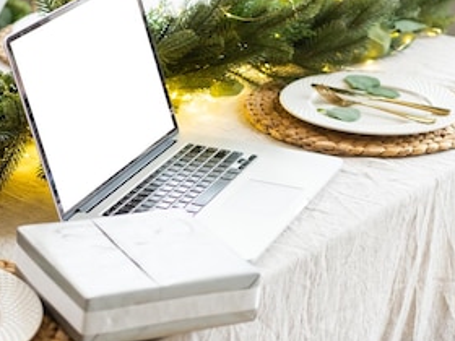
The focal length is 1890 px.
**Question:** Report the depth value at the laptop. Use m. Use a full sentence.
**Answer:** The depth of the laptop is 2.24 m.

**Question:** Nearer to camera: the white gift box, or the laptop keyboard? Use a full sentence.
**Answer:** Looking at the white gift box and the laptop keyboard, what sits nearer the lens is the white gift box.

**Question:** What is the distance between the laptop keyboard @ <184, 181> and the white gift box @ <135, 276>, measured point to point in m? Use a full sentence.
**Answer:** The vector from the laptop keyboard @ <184, 181> to the white gift box @ <135, 276> has a length of 0.36 m.

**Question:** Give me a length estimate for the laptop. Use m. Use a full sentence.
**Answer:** The longest side of the laptop is approximately 0.38 m.

